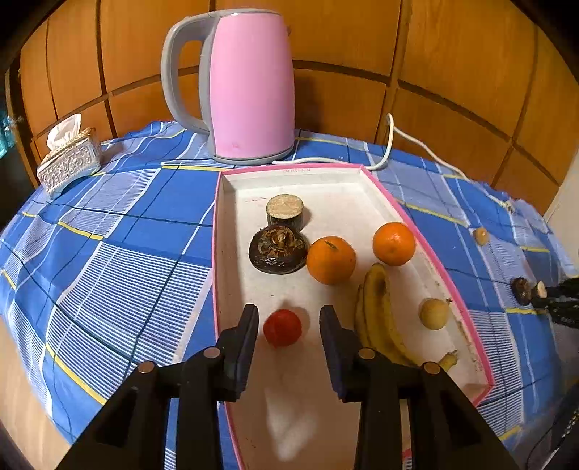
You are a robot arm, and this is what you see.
[request] Suppose a robot drags the small tan fruit at (435, 310) a little to the right. Relative to the image, is that toward the centre or away from the centre?
[reply] away from the centre
[request] From the camera's view, would pushing the red fruit at (282, 328) on its right side make it slide toward the small tan fruit at (435, 310)?
[reply] no
[request] From the camera's viewpoint, would 'go left of the red fruit at (282, 328)' be a good hint for finding the banana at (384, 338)?
[reply] no
